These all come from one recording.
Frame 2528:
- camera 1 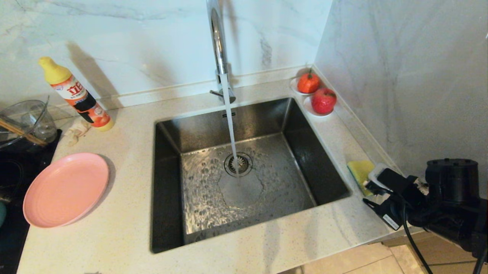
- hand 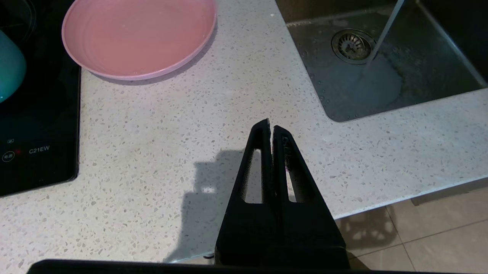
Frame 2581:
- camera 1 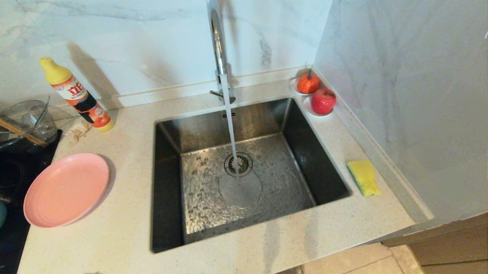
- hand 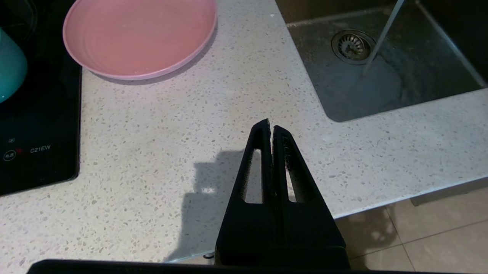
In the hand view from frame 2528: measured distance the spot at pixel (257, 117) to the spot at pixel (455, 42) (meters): 0.629
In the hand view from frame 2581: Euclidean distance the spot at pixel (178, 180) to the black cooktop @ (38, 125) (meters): 0.175
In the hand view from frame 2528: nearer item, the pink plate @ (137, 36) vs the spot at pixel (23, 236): spot at pixel (23, 236)
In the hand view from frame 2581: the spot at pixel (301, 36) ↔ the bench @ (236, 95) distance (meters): 0.426
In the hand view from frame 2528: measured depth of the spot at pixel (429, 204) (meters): 1.013
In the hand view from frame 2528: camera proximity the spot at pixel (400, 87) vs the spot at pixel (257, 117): spot at pixel (257, 117)
